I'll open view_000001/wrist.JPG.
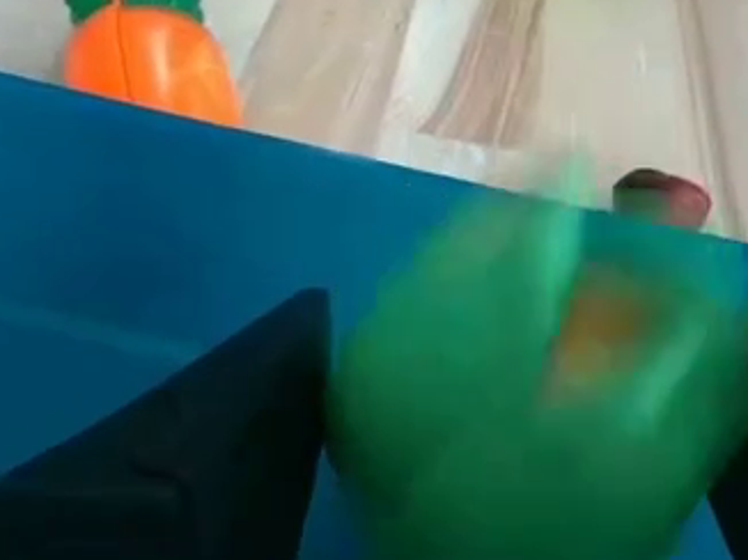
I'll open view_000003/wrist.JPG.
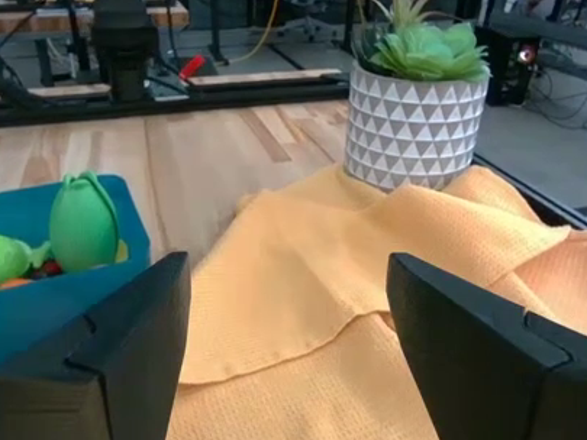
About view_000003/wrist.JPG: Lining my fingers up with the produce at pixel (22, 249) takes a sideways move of 177mm left.
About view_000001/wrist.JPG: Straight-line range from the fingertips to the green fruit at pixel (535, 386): 36mm.
